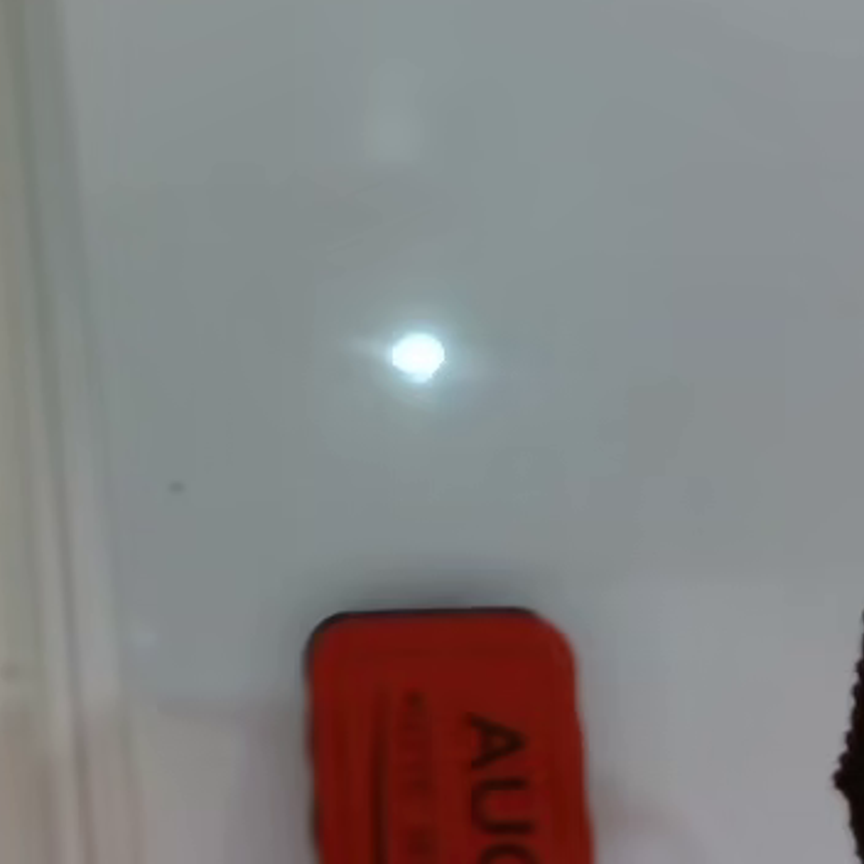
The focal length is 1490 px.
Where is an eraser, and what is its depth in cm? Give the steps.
Position in the image: (457, 742)
Edge pixels: (308, 738), (582, 738)
Span in pixels = 582 − 308 = 274 px
Physical span ≈ 5.4 cm
Distance from the camera = focal length × physical span ÷ span in pixels = 1490 × 5.4 ÷ 274 = 29.4 cm
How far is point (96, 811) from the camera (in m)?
0.29
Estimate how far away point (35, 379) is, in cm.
30.4
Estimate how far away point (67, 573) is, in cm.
29.9
